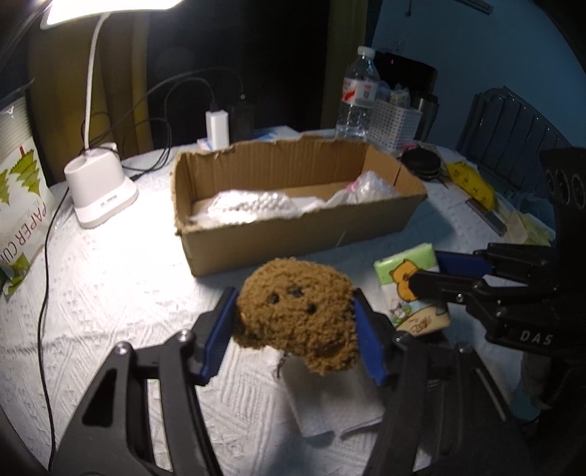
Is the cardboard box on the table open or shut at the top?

The cardboard box is open at the top.

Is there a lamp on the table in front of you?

Yes, a white one.

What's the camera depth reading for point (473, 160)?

57.8 inches

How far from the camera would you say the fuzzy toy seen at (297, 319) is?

3.8 inches

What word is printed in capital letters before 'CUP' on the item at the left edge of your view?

Paper

